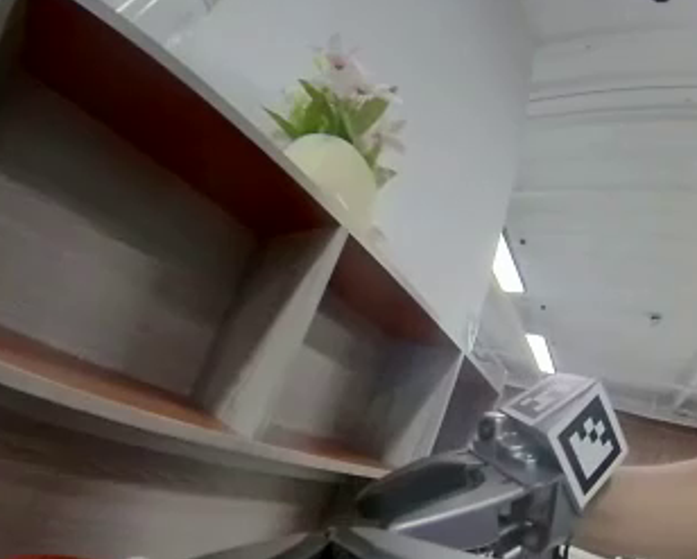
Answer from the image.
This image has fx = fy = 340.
- Farther one, the point at (374, 347) or the point at (363, 279)?
= point at (374, 347)
- Work out whether the point at (419, 57) or the point at (609, 322) is the more distant one.
= point at (609, 322)
- i need the depth for the point at (594, 284)
(in m) A rough figure will do. Leave out the unit.
= 2.68
- how far is the point at (141, 390) from the point at (609, 322) in real life
(in m) A rough figure will do. Leave out the unit.
= 3.93
- Which of these is closer to the viewer: the point at (141, 390) or the point at (329, 93)?
= point at (141, 390)
- Measure the point at (374, 347) to the point at (419, 57), straight line. (in m) A rough figure will do. Leave out the unit.
= 0.58
- Not the pixel distance, the real one: how far is the point at (329, 93) from the point at (594, 284)? (in m) A rough figure will do. Leave out the unit.
= 3.15
